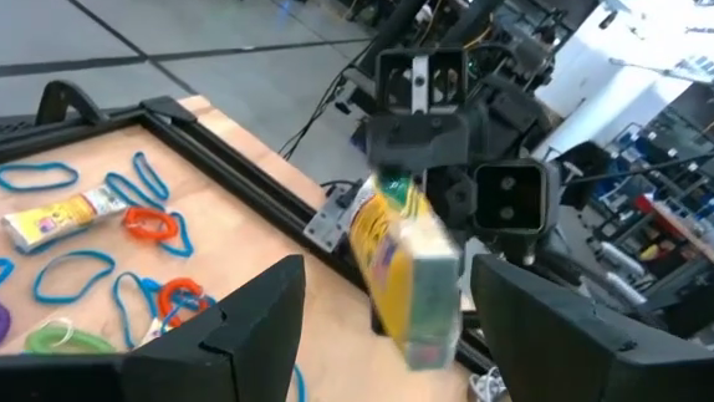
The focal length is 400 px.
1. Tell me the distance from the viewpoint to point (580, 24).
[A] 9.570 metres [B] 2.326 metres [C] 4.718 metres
C
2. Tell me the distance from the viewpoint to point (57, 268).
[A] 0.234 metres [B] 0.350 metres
B
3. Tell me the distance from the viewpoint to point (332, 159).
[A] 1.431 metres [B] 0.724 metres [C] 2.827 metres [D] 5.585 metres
C
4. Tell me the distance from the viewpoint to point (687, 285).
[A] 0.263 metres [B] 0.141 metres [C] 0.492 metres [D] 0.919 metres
C
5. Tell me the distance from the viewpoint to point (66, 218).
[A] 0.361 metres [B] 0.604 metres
A
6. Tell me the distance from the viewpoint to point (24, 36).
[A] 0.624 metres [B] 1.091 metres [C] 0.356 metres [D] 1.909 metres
D
